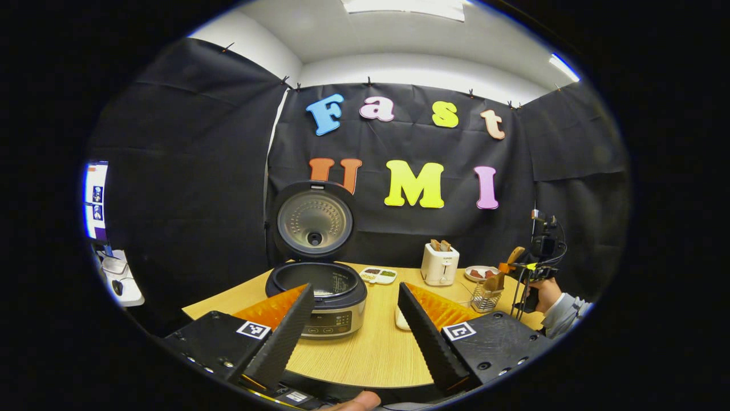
- estimated depth of the cooker: 487 mm.
- depth at the point at x=461, y=96: 938 mm.
